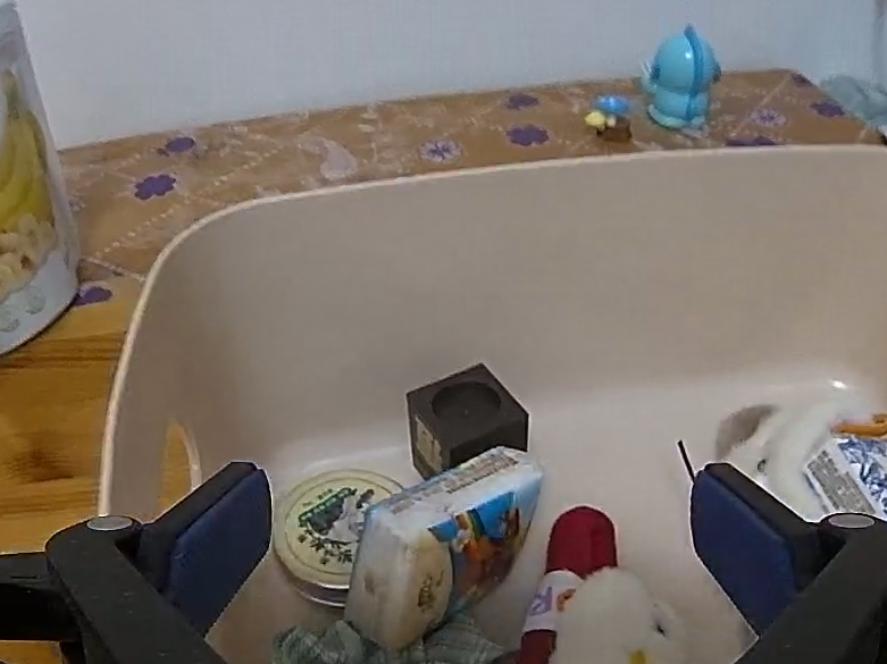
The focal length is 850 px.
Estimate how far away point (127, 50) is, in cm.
54.2
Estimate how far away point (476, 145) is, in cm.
55.9
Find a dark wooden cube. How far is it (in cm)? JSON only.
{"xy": [466, 418], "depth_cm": 29.6}
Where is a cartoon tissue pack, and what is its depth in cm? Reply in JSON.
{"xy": [446, 543], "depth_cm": 23.8}
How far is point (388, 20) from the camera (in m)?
0.589
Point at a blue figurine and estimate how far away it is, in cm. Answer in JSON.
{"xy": [679, 83], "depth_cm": 56.3}
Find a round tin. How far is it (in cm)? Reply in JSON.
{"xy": [333, 526], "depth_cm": 28.1}
